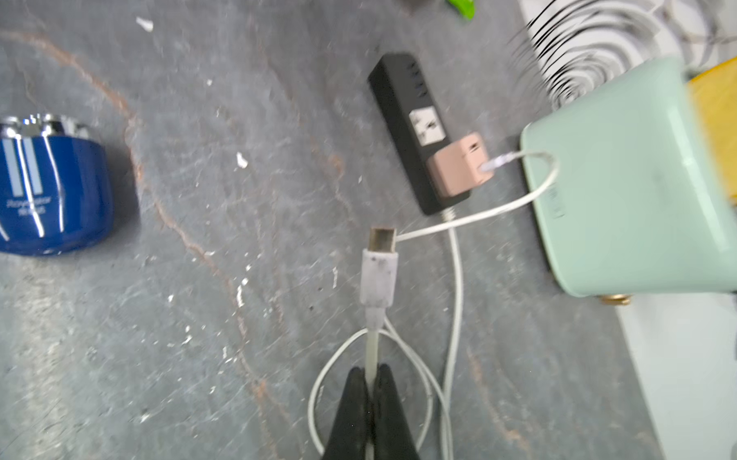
[request] Would point (220, 18) be farther from the viewpoint than point (638, 143)?
(A) No
(B) Yes
[reply] (A) No
[request] I need to know: is point (242, 373) nearer the camera than point (422, 139) is?
(A) No
(B) Yes
[reply] (B) Yes
[request] Checking: how far is point (242, 373) from point (422, 139)?
(A) 0.239 meters
(B) 0.498 meters
[reply] (A) 0.239 meters
[request] Would point (273, 369) be farther from the viewpoint than point (389, 326)?
(A) Yes
(B) No
[reply] (B) No
[request] Find the depth of point (56, 45).
(A) 0.177 meters
(B) 0.097 meters
[reply] (A) 0.177 meters
